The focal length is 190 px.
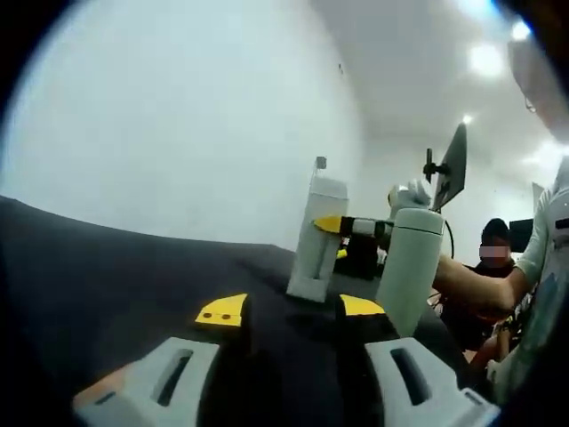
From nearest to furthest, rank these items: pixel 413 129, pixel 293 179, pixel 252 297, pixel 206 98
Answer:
1. pixel 252 297
2. pixel 206 98
3. pixel 293 179
4. pixel 413 129

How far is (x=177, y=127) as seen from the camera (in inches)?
15.88

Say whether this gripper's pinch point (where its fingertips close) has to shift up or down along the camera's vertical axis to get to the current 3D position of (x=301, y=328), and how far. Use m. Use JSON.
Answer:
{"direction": "down", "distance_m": 0.091}

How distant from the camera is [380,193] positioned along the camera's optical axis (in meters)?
2.198

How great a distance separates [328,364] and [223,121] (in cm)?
64.4

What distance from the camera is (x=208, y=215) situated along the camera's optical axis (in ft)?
1.863

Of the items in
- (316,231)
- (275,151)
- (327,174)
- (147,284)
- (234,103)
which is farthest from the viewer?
(327,174)

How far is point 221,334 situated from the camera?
0.216 ft

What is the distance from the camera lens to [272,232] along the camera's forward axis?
88.5cm

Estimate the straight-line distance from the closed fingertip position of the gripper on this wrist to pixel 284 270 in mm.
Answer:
366

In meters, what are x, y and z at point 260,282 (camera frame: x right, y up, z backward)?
(-0.051, -0.130, -0.339)

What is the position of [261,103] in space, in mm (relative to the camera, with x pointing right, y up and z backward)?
(-103, 437, -649)

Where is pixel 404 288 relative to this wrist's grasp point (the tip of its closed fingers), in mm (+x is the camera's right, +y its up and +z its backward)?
(115, -21, -20)

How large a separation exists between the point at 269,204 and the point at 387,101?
6.118ft

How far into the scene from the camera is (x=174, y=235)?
1.538 ft

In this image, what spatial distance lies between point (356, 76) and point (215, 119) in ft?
5.511

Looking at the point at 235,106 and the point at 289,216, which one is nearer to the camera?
the point at 235,106

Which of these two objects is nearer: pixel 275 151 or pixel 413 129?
pixel 275 151

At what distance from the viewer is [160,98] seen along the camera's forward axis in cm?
32.9

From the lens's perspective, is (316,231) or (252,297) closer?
(252,297)

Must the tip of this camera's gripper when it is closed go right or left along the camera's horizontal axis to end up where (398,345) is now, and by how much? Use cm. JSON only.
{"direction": "right", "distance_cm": 4.7}

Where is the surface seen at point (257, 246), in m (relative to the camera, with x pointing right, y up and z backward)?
(-0.123, -0.134, -0.748)

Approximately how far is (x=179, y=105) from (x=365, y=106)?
2.120 meters

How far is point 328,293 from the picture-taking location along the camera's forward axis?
1.200 feet

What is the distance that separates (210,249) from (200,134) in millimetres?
333

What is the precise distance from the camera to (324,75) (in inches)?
40.39

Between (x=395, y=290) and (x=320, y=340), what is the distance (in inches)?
3.96
